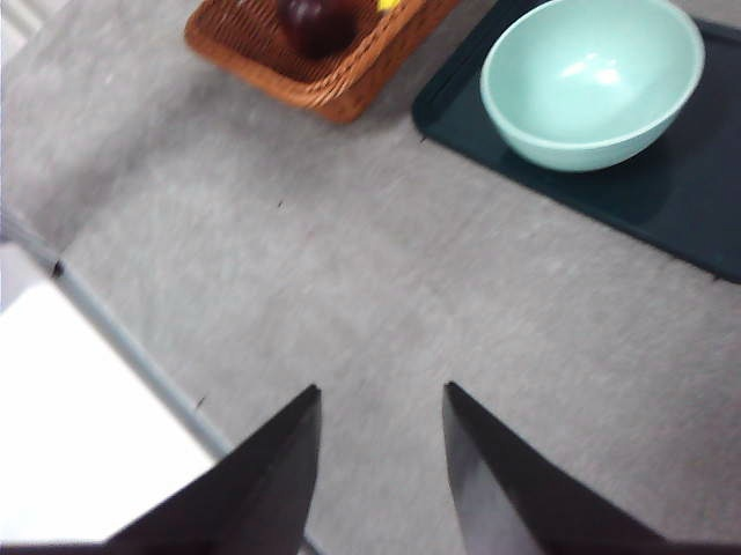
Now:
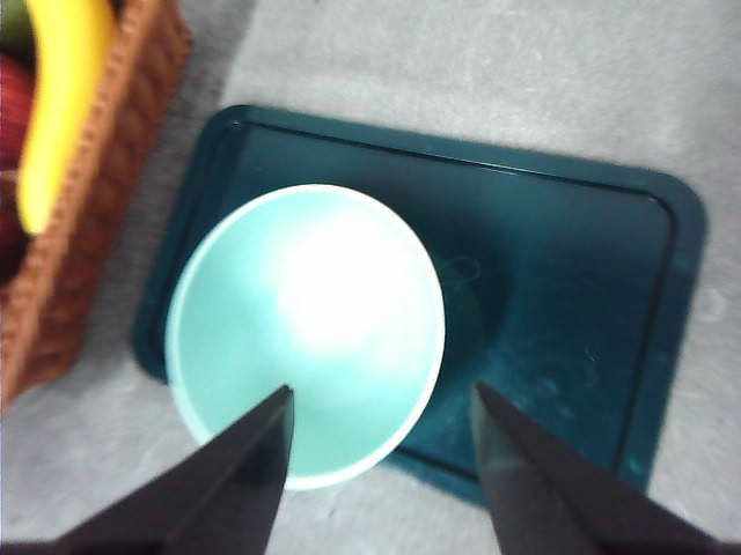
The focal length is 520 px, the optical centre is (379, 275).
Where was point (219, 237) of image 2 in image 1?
[535, 17]
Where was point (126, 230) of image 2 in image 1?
[426, 47]
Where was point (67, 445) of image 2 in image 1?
[336, 165]
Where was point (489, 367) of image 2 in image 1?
[693, 163]
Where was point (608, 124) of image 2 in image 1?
out of view
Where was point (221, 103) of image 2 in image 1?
out of view
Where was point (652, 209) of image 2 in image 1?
out of view
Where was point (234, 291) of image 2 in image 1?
[521, 66]
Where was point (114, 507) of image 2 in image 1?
on the gripper
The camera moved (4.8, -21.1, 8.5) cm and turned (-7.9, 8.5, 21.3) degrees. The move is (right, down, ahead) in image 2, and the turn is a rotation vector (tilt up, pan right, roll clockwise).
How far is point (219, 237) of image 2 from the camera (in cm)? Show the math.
Match in image 1: (535, 17)
Lens distortion: small
With the camera's turn undone = (535, 17) rotated by (7.9, -8.5, -21.3) degrees = (342, -101)
Disparity in y = -101 - 237 = -338 px
Pixels from centre = -101 - 275 = -376 px
Depth = (focal length · move down - pixels from centre · move ahead) / disparity = (520 · (-21.1) - (-376) · 8.5) / (-338) = (-10972 - (-3196)) / (-338) = -7776 / (-338) = 23.0 cm
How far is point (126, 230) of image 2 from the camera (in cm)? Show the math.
Match in image 1: (426, 47)
Lens distortion: small
With the camera's turn undone = (426, 47) rotated by (7.9, -8.5, -21.3) degrees = (244, -33)
Disparity in y = -33 - 230 = -263 px
Pixels from centre = -33 - 275 = -308 px
Depth = (focal length · move down - pixels from centre · move ahead) / disparity = (520 · (-21.1) - (-308) · 8.5) / (-263) = (-10972 - (-2618)) / (-263) = -8354 / (-263) = 31.8 cm
